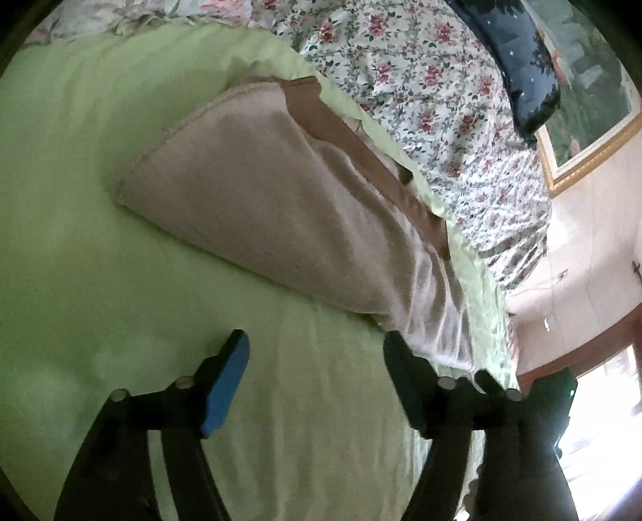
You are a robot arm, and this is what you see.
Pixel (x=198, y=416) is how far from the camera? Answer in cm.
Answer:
6.2 centimetres
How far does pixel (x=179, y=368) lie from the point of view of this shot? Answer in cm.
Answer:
9.3 centimetres
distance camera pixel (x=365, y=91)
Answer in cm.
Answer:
41.6 centimetres
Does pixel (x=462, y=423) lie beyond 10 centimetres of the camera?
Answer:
No
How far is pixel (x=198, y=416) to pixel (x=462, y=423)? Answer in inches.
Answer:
3.2 inches
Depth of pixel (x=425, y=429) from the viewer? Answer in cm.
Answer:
6.3 centimetres
